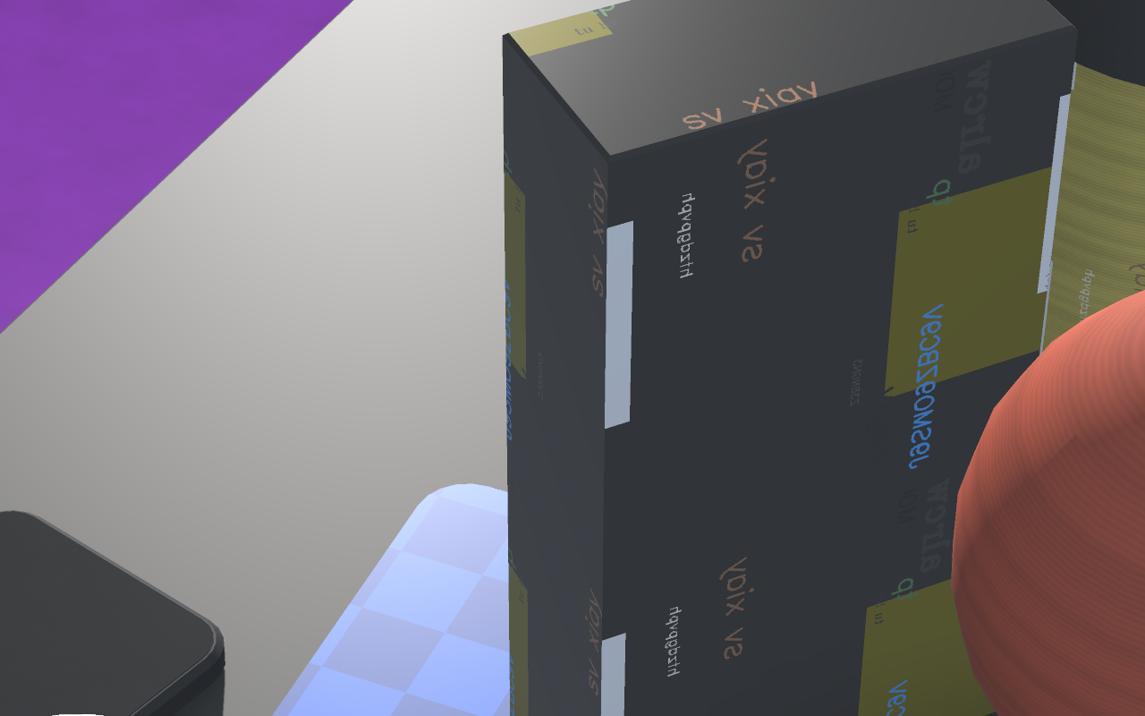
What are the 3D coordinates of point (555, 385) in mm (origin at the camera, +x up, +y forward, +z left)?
(-5, 587, 3)

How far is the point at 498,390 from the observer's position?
78.0cm

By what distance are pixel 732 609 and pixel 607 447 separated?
55mm

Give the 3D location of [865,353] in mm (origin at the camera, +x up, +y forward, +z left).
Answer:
(1, 588, -51)

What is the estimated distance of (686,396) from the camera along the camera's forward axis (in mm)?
574

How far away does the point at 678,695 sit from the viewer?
62.1 centimetres

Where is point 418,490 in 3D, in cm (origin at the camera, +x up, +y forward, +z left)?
(-3.0, 75.3, 3.5)

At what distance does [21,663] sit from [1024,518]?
1.369 feet

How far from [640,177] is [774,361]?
5.5 centimetres

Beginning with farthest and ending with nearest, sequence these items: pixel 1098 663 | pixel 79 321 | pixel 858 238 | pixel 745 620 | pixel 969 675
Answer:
pixel 79 321, pixel 969 675, pixel 745 620, pixel 858 238, pixel 1098 663

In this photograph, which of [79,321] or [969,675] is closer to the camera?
[969,675]

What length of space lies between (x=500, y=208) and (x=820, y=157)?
285 mm

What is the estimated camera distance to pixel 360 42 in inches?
35.06

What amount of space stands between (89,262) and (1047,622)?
1.745 feet

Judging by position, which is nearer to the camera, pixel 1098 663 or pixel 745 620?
pixel 1098 663

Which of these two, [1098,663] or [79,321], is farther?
[79,321]

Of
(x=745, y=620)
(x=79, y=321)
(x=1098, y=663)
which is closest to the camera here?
(x=1098, y=663)

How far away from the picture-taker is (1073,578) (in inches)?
12.19

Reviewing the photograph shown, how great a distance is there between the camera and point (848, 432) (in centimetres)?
59.9

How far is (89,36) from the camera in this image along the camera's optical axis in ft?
8.087

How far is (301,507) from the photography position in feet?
2.456

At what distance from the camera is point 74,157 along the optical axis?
2.349m

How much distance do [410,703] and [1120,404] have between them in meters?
0.404
